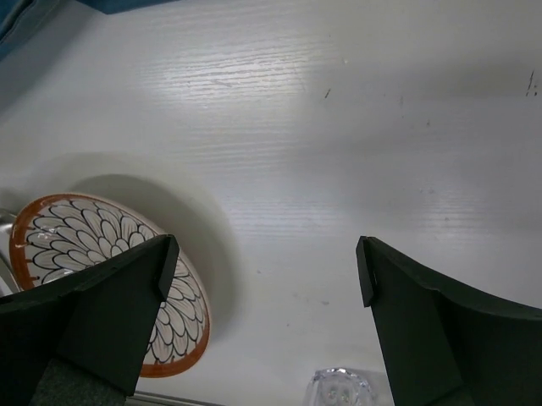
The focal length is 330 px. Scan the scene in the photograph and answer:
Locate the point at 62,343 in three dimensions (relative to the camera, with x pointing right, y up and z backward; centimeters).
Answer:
(-5.1, -3.4, -7.7)

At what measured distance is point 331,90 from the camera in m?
0.216

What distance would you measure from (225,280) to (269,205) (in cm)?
9.2

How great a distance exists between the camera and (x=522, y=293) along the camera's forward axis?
0.795 feet

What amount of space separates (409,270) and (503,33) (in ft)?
0.537

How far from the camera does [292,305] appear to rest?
0.986ft

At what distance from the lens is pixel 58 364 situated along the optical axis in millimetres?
76

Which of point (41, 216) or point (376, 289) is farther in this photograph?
point (41, 216)

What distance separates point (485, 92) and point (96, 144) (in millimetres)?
289

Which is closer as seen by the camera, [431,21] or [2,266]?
[431,21]

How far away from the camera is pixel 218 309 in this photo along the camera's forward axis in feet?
1.065

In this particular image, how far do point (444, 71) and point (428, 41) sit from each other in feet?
0.065

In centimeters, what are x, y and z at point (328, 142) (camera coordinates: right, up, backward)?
(3.4, 4.0, -23.1)

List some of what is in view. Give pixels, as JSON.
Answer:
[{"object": "glass", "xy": [339, 387]}]

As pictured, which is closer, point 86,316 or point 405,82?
point 86,316

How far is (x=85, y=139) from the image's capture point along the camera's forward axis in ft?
0.913

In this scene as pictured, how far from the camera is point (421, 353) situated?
0.088 meters

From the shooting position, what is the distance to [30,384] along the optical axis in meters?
0.069
